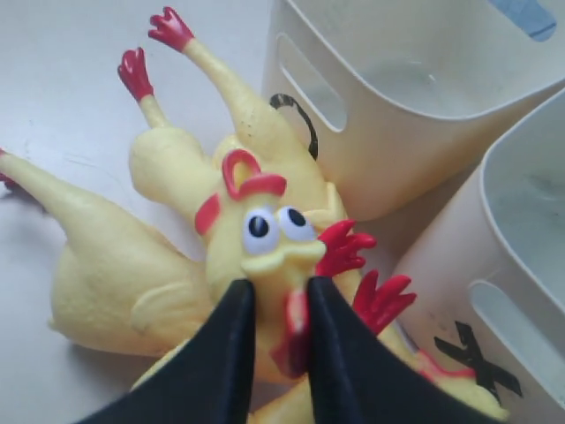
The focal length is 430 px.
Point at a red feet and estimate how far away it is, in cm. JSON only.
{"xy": [173, 33], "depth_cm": 30.9}
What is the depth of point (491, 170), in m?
0.250
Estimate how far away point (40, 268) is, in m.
0.305
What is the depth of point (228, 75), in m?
0.301
